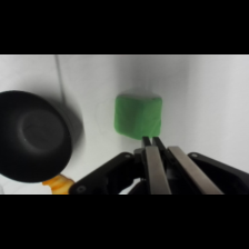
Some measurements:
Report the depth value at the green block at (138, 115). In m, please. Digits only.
0.248
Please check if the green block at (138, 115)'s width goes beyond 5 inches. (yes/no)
no
